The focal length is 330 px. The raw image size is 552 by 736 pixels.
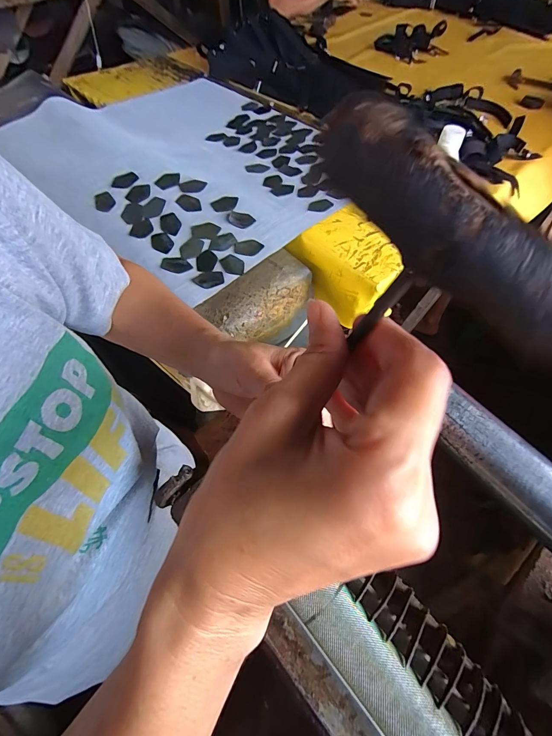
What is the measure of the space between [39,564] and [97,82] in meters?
1.419

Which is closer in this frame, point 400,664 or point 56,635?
point 400,664

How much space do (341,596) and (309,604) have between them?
21 millimetres

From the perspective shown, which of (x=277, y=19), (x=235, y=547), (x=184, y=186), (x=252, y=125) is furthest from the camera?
(x=277, y=19)

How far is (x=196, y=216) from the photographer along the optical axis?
69.6 cm

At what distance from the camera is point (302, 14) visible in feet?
5.112

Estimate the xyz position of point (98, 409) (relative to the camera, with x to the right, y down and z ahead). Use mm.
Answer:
(-125, 30, 240)

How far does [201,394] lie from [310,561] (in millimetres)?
556

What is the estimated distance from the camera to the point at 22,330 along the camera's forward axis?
0.674 feet

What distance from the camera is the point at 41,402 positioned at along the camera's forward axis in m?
0.210

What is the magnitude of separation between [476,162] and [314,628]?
1.008 meters

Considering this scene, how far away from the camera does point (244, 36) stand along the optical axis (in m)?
1.100

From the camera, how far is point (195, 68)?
1197 millimetres

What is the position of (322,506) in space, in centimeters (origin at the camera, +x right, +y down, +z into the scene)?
(1.2, 3.6, 8.4)

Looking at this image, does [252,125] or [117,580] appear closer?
[117,580]

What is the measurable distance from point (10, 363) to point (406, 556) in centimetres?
22.4

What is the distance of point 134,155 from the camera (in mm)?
802

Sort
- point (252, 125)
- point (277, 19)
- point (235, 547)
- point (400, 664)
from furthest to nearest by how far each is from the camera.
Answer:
point (277, 19), point (252, 125), point (400, 664), point (235, 547)

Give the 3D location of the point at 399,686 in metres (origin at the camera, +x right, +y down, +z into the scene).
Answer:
(0.073, 0.187, 0.181)

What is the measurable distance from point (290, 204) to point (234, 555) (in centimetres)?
76.0

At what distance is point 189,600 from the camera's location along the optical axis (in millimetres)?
105

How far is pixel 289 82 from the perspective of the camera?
1045mm

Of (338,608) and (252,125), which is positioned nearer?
(338,608)
